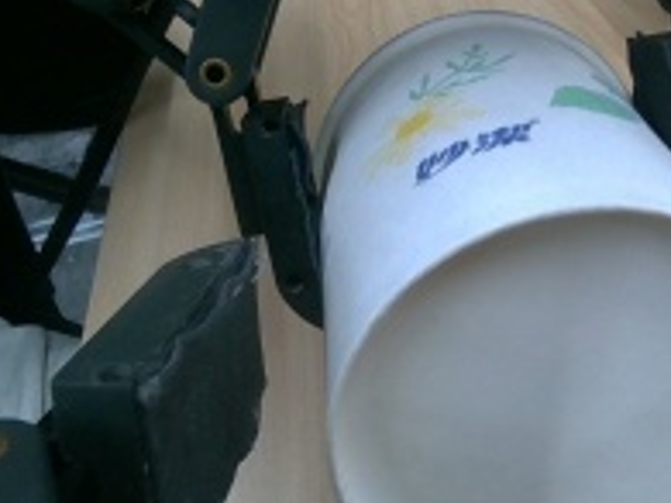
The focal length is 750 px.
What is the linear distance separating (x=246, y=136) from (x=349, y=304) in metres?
0.043

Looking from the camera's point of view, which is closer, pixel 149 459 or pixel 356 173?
pixel 149 459

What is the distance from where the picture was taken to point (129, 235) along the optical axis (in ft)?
1.092

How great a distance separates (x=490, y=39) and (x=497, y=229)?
5.8cm

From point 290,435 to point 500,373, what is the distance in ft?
0.543

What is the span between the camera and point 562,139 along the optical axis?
3.46 inches

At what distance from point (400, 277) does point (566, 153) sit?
0.080 feet

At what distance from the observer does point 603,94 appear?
0.350 ft

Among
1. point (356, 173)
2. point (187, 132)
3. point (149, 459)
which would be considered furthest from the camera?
point (187, 132)

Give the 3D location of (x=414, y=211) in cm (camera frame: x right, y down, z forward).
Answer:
(1.0, -0.5, 8.8)

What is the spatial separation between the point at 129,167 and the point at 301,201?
25.7 cm

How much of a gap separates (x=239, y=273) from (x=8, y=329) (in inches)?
12.19

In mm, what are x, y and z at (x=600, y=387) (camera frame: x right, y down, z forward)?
(32, 17, 87)

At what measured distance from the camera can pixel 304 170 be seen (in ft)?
0.419

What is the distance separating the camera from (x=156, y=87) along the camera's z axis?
15.89 inches

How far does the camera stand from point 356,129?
0.125 metres

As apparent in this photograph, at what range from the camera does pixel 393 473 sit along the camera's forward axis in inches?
3.64

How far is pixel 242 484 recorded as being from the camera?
0.779 ft

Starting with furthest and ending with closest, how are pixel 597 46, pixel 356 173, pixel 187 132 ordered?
pixel 187 132, pixel 597 46, pixel 356 173

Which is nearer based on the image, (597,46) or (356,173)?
(356,173)

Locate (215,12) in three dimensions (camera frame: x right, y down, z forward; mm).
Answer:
(-18, -38, 121)

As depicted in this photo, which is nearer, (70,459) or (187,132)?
(70,459)

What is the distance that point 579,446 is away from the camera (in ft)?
0.296
